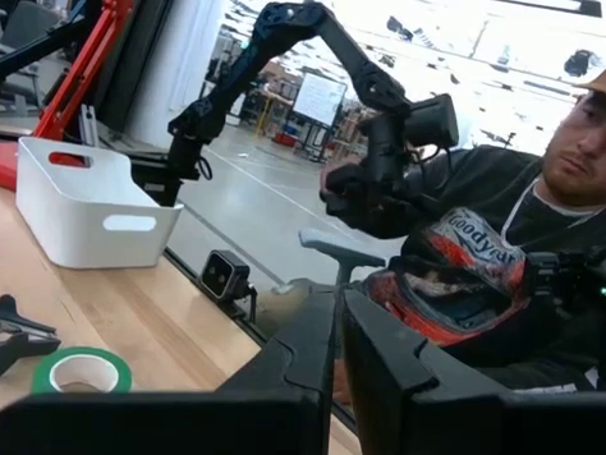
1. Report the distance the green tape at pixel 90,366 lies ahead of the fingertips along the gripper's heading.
The green tape at pixel 90,366 is 15.1 cm ahead.
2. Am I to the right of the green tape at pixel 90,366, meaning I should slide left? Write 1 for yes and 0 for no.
1
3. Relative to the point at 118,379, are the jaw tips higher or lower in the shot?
In the shot, the jaw tips appear higher than the point at 118,379.
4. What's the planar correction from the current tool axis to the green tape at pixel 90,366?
Shift 16.4 cm to the left and 13.7 cm down.
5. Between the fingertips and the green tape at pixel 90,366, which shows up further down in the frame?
In the frame, the green tape at pixel 90,366 appears further down.
